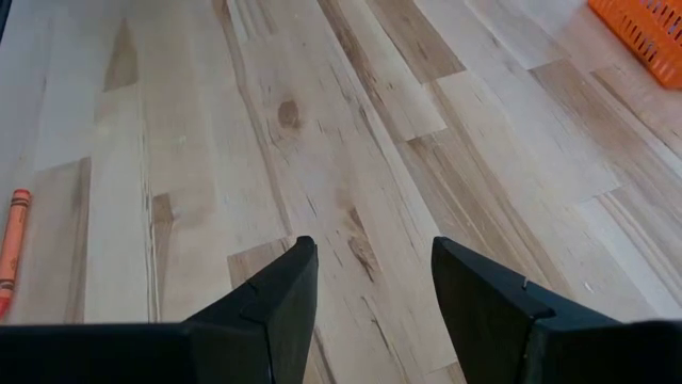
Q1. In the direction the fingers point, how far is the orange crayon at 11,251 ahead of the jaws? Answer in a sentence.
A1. The approach-axis offset between the TCP and the orange crayon at 11,251 is 0.098 m.

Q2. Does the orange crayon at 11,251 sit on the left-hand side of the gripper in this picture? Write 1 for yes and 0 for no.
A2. 1

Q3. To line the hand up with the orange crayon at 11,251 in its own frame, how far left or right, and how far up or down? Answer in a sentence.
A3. The gripper should go 0.230 m to the left and 0.059 m down.

